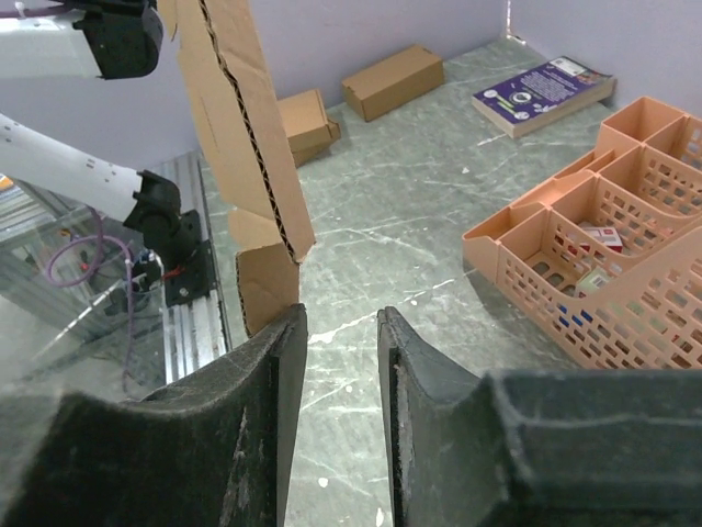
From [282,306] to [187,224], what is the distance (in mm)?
671

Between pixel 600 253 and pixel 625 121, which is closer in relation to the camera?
pixel 600 253

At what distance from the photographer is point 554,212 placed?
0.509 m

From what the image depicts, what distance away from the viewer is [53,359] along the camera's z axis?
1.173 meters

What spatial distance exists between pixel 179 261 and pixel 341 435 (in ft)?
1.278

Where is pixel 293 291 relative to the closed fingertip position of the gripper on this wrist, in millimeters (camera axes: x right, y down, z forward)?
(-21, -6, 6)

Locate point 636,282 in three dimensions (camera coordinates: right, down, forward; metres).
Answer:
(0.218, 0.018, 0.336)

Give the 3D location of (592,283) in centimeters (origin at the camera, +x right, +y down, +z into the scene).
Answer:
(25.9, 2.6, 47.5)

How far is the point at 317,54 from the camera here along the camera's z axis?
0.847 m

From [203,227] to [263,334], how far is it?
27.44 inches

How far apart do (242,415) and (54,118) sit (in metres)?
0.929

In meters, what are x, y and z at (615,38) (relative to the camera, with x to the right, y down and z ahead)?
(0.416, -0.359, 0.692)

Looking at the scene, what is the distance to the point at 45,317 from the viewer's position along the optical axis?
1126mm

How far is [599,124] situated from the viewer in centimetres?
70.4

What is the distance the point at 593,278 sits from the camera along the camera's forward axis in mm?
479

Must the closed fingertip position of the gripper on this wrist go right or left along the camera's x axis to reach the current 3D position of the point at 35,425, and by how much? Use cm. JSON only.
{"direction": "left", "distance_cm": 2.4}

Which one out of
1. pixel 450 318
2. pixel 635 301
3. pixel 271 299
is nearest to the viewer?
pixel 271 299

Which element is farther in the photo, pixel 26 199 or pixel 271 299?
pixel 26 199

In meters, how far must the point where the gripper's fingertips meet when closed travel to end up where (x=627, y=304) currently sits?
0.311

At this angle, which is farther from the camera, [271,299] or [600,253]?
[600,253]

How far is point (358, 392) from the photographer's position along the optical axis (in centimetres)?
52.2

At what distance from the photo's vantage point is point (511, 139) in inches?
28.64

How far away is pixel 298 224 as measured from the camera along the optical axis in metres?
0.157

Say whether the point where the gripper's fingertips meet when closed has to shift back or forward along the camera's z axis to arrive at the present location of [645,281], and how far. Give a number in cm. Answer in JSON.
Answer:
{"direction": "forward", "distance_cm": 17.8}

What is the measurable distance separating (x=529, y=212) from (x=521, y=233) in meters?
0.046

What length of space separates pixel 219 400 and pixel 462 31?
3.341 ft

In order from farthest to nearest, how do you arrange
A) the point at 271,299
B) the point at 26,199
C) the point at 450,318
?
the point at 26,199 → the point at 450,318 → the point at 271,299
